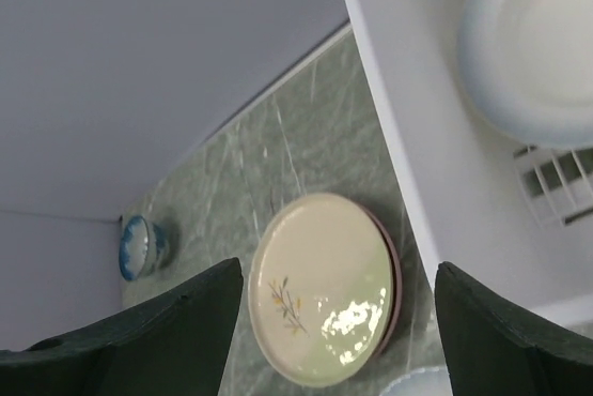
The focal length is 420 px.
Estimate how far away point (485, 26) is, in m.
0.356
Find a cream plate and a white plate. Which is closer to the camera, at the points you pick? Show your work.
Cream plate: pixel (322, 287), depth ~ 46.4 cm
White plate: pixel (571, 49), depth ~ 34.3 cm
Comparison: 34.3 < 46.4
Closer to the camera: white plate
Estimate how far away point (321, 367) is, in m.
0.447
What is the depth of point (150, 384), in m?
0.084
